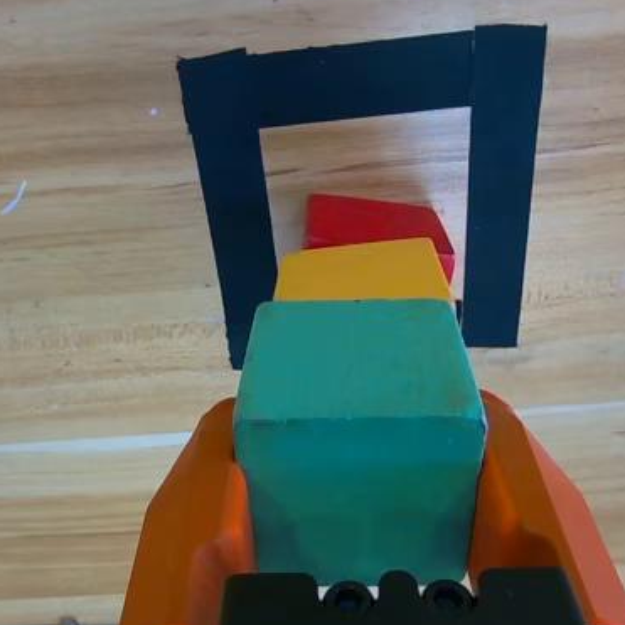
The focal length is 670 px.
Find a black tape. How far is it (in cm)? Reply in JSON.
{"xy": [487, 69], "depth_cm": 18.6}
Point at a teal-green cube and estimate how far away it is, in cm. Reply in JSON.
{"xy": [359, 415], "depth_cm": 10.9}
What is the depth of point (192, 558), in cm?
9.5
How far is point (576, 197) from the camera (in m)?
0.206
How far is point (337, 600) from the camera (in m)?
0.081
